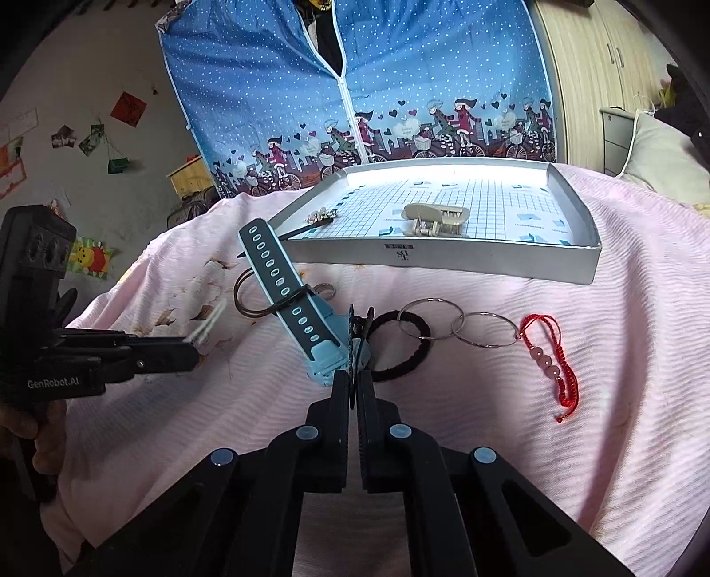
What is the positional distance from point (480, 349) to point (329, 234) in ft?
0.744

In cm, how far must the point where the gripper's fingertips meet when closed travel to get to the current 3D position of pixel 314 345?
3.0

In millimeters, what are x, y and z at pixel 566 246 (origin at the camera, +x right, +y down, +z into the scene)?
(149, -43, 142)

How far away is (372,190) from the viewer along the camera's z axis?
38.7cm

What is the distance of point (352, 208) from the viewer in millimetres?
355

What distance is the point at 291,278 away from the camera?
0.136 meters

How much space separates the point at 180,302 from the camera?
11.02 inches

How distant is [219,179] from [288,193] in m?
0.840

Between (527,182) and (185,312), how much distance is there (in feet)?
1.541

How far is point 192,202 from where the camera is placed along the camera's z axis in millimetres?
1198

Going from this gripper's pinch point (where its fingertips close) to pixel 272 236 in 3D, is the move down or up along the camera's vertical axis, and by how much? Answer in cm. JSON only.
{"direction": "up", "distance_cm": 7.5}

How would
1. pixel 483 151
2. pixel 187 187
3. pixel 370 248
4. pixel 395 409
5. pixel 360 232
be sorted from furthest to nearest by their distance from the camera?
pixel 187 187 → pixel 483 151 → pixel 360 232 → pixel 370 248 → pixel 395 409

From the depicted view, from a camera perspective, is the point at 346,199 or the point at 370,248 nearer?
the point at 370,248

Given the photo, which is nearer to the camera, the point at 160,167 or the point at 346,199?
the point at 346,199

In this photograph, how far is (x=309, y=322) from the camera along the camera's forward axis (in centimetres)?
13.9

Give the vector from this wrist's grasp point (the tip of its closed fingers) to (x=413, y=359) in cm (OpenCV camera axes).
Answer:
(3.5, -0.7, 2.4)

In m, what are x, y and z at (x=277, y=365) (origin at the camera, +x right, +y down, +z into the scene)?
(-0.050, 0.039, 0.180)

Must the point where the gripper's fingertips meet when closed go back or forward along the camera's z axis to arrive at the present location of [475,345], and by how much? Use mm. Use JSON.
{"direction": "forward", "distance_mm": 19}

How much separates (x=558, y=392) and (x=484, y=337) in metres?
0.058

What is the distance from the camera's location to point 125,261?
154.7 cm

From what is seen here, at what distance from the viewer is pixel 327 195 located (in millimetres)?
407

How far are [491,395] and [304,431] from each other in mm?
96

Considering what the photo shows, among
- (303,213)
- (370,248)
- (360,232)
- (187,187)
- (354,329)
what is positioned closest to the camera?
(354,329)

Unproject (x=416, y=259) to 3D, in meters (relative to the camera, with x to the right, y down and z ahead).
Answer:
(0.053, -0.039, 0.214)

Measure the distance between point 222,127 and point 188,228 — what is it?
0.803 metres

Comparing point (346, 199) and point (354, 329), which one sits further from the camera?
point (346, 199)

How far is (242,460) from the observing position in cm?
6.9
